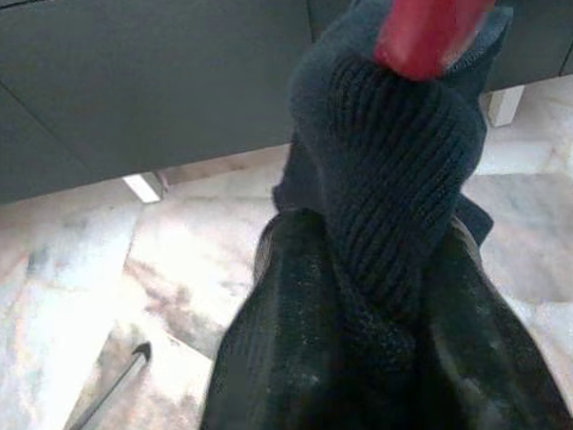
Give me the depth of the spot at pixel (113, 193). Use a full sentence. The camera sees the spot at pixel (113, 193) at a depth of 104.5 centimetres.
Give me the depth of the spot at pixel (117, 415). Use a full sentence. The camera sees the spot at pixel (117, 415) at a depth of 83.9 centimetres.
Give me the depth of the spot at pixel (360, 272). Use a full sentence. The camera sees the spot at pixel (360, 272) at a depth of 6.3 centimetres.
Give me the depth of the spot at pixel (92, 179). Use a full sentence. The camera sees the spot at pixel (92, 179) at a depth of 78.8 centimetres.
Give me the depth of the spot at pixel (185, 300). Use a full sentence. The camera sees the spot at pixel (185, 300) at a depth of 90.4 centimetres.
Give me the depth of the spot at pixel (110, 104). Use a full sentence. The camera sees the spot at pixel (110, 104) at a depth of 63.4 centimetres.
